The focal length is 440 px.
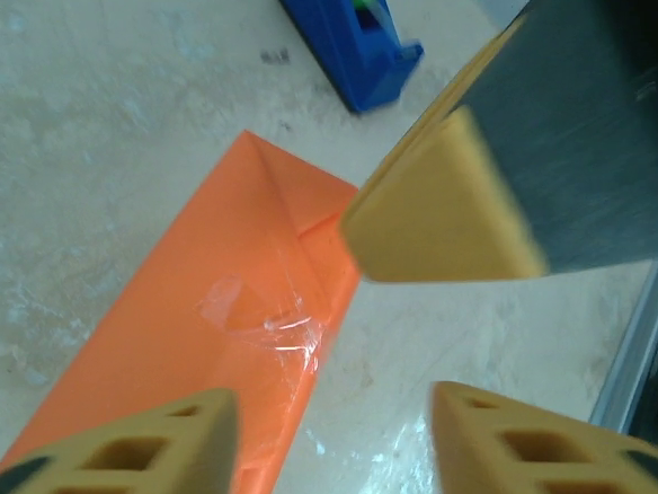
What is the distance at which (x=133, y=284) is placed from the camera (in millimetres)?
146

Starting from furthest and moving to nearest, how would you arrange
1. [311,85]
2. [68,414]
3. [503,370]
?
[311,85] > [503,370] > [68,414]

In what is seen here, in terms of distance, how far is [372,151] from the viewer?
1.321 feet

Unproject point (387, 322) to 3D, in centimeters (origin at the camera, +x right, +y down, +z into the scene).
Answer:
(4.6, 5.9, 34.7)

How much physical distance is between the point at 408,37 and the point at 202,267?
42.9 centimetres

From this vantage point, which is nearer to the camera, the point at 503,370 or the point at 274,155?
the point at 274,155

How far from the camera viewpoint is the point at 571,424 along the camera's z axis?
7.1cm

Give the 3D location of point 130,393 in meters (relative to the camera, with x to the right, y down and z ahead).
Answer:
(-0.059, 0.043, 0.128)

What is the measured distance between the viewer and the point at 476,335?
376 mm

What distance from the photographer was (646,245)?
83 millimetres

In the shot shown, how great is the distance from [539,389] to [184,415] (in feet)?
1.250

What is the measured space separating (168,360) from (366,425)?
0.214 m

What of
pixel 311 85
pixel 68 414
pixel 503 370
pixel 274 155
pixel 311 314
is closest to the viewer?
pixel 68 414

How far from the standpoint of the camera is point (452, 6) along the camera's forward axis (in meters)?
0.536

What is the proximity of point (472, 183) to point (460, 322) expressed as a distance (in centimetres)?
31.6

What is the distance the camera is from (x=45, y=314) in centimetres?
25.8

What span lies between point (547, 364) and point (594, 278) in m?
0.132

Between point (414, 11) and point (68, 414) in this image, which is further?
point (414, 11)

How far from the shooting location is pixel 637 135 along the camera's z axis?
0.266ft

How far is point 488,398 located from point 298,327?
80mm

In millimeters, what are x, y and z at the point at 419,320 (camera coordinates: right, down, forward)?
(74, 60, 359)

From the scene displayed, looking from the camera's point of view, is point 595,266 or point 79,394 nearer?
point 595,266

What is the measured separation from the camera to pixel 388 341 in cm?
34.1
